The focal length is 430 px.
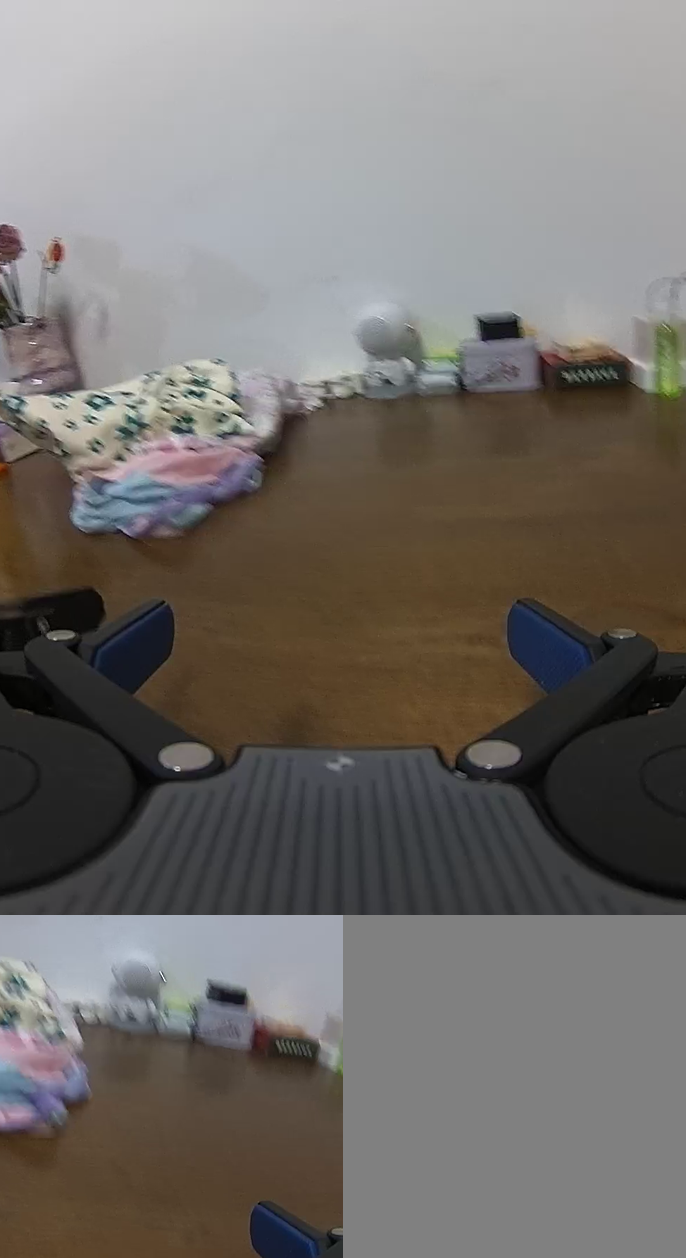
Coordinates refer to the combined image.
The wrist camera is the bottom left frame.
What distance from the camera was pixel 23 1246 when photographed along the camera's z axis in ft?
0.660

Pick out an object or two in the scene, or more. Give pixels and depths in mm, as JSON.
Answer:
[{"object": "brown wooden table", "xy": [170, 1148], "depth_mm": 341}]

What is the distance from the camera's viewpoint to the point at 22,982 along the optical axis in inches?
18.31

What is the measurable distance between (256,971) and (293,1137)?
0.458 metres

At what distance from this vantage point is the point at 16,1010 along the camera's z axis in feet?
1.398

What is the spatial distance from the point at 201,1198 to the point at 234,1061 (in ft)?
1.277

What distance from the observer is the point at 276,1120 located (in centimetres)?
44.4

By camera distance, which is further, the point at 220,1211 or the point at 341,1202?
the point at 341,1202

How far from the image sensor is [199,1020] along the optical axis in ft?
2.380

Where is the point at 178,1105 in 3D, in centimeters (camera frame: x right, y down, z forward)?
(0.7, 1.9, 43.0)

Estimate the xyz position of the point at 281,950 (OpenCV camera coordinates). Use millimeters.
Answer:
(212, -256, 774)

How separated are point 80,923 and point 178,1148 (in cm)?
52.6

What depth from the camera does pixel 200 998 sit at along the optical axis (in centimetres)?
78.5

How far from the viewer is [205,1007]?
0.722m

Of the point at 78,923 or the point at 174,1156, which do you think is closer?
the point at 174,1156

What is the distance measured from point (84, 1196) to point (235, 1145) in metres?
0.157

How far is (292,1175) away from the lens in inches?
13.08

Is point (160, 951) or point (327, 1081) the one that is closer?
point (327, 1081)
